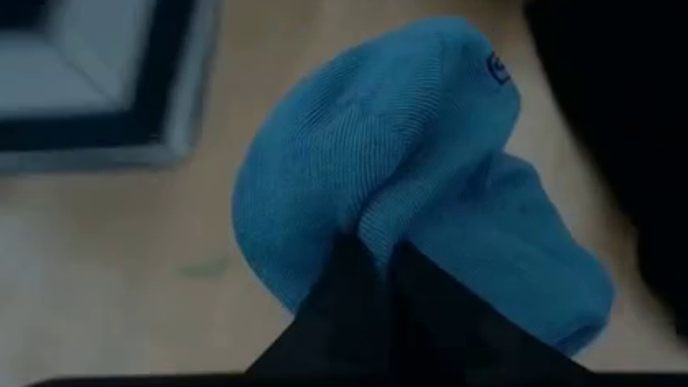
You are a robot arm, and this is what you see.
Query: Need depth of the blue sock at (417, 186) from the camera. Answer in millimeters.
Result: It's 112 mm away.
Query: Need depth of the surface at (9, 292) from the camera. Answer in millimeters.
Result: It's 331 mm away.
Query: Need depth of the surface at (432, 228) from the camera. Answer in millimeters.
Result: It's 117 mm away.
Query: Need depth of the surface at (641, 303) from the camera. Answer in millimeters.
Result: It's 274 mm away.
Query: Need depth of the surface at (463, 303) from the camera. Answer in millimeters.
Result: It's 78 mm away.
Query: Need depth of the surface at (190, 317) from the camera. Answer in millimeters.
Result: It's 308 mm away.
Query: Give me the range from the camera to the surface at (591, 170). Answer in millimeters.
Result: The depth is 302 mm.
